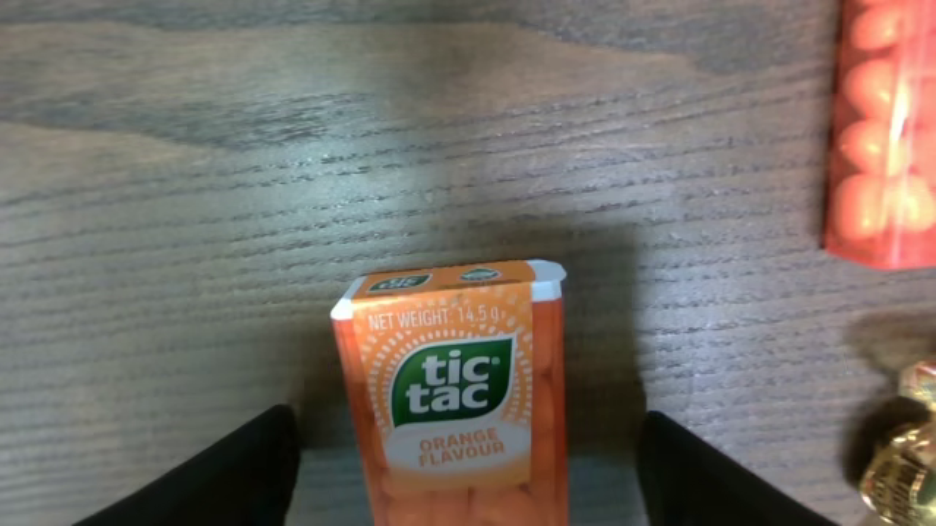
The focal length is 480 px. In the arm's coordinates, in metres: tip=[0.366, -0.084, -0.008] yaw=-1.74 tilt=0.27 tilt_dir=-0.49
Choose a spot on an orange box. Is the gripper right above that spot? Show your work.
Orange box: pixel (455, 387)
Spot straight below the gripper: (459, 439)
Gap right in the picture ≈ -0.001 m
Gap up in the picture ≈ 0.019 m
Picture right, in the arm's axes = (cos(yaw), sin(yaw)) = (cos(-1.74), sin(-1.74)) = (-0.168, -0.986)
Picture up, in the arm's axes = (-sin(yaw), cos(yaw)) = (0.986, -0.168)
Move = gap right · picture right + gap up · picture up = -0.001 · (-0.168, -0.986) + 0.019 · (0.986, -0.168) = (0.019, -0.002) m
Goal = tip + move = (0.366, -0.084) + (0.019, -0.002) = (0.385, -0.086) m
Distance to move = √(0.019² + (-0.002)²) = 0.019 m
Lined up (within 0.02 m)? 0.019 < 0.02, so yes
